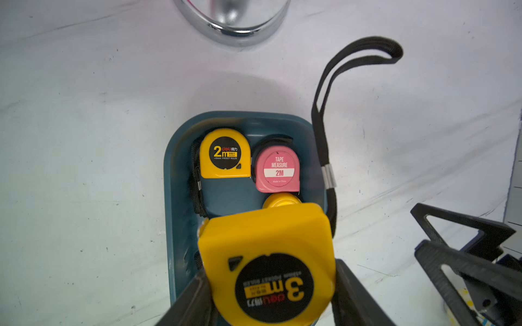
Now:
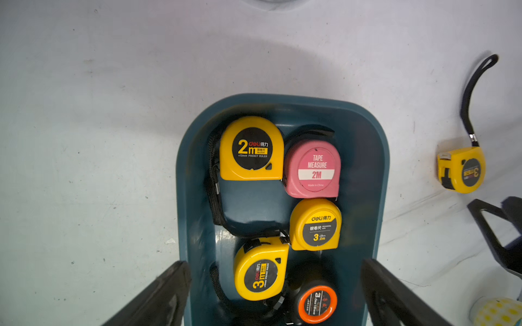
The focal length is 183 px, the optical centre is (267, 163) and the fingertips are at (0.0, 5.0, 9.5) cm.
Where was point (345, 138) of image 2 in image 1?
[300, 143]
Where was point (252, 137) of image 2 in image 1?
[224, 144]
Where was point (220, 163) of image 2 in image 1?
[200, 165]
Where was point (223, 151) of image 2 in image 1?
[202, 155]
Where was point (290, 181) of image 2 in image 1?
[258, 178]
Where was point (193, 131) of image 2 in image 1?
[175, 139]
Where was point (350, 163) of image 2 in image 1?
[306, 163]
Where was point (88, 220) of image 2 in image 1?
[96, 215]
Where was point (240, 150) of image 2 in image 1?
[215, 154]
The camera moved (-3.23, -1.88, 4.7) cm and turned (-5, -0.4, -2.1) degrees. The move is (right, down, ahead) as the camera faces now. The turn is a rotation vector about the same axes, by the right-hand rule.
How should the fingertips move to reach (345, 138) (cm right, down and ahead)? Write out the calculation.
Same point in image 1: (300, 143)
Lens distortion: small
Corrected for the turn = (300, 143) rotated by (5, 0.4, 2.1) degrees = (303, 128)
Disparity in x = 303 - 345 = -42 px
Pixels from centre = 303 - 267 = 36 px
Depth = (focal length * move right - pixels from centre * move ahead) / disparity = (183 * (-3.23) - 36 * 4.7) / (-42) = (-591.09 - 169.2) / (-42) = -760.29 / (-42) = 18.1 cm
Right of the camera ≈ 7.7 cm
Down from the camera ≈ -2.3 cm
Offset = (right, down, depth) - fingertips = (7.7, -2.3, 18.1) - (0.0, 5.0, 9.5) = (7.7, -7.3, 8.6) cm
Would the fingertips close on that exact spot? no
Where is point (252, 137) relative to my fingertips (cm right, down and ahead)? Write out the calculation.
Same point in image 1: (224, 144)
Lens distortion: small
Corrected for the turn = (224, 144) rotated by (5, 0.4, 2.1) degrees = (226, 126)
Disparity in x = 226 - 252 = -26 px
Pixels from centre = 226 - 267 = -41 px
Depth = (focal length * move right - pixels from centre * move ahead) / disparity = (183 * (-3.23) - (-41) * 4.7) / (-26) = (-591.09 - (-192.7)) / (-26) = -398.39 / (-26) = 15.3 cm
Right of the camera ≈ -1.2 cm
Down from the camera ≈ -2.0 cm
Offset = (right, down, depth) - fingertips = (-1.2, -2.0, 15.3) - (0.0, 5.0, 9.5) = (-1.2, -7.0, 5.8) cm
Would the fingertips close on that exact spot? no
